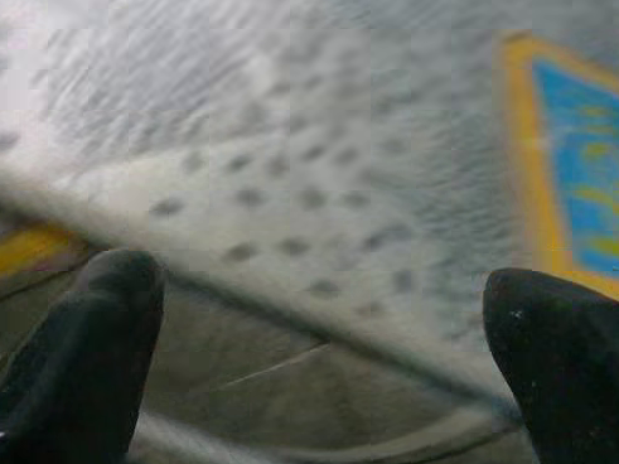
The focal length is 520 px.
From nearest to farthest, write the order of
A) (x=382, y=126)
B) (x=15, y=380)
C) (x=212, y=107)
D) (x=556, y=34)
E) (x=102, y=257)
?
(x=15, y=380)
(x=102, y=257)
(x=212, y=107)
(x=382, y=126)
(x=556, y=34)

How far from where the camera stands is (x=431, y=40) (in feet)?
0.839

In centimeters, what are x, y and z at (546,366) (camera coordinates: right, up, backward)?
(3.6, -2.1, -7.9)

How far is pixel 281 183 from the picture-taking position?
17.7cm

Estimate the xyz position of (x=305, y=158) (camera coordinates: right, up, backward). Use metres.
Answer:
(-0.001, 0.026, -0.187)

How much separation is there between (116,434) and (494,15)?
293 mm

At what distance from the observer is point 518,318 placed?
0.287 feet

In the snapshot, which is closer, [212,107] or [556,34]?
[212,107]

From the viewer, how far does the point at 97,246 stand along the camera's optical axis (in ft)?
0.498

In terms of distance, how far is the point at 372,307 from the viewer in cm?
16.2

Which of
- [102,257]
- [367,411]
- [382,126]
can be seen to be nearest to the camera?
[102,257]

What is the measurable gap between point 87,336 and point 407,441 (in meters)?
0.132

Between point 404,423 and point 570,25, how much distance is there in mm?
268

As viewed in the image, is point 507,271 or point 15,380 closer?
point 15,380

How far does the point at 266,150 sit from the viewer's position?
0.184 meters

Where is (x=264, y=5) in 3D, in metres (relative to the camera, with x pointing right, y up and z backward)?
(-0.020, 0.100, -0.230)

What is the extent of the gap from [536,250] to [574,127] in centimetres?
8.6

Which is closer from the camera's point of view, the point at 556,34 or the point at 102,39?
the point at 102,39

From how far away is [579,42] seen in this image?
304 mm

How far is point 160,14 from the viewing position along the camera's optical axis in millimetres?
206

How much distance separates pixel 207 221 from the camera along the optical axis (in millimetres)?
160

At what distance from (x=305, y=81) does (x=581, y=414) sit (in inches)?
6.64

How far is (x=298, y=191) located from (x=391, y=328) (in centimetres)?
5.6
